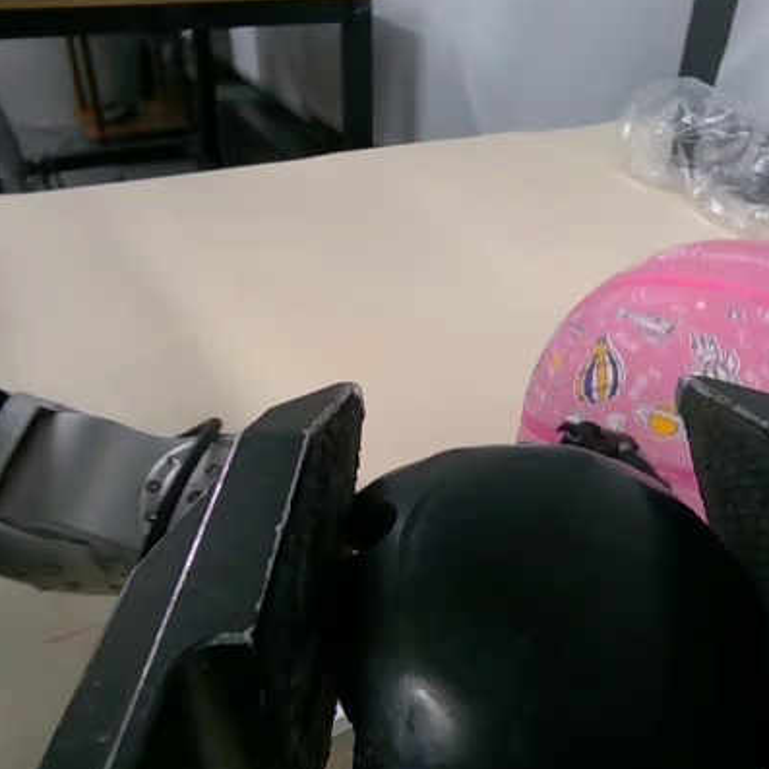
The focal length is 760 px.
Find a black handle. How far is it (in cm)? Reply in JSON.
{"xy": [543, 657], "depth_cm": 6.4}
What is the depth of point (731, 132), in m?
0.713
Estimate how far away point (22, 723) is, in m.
0.278
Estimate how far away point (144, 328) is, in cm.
51.2
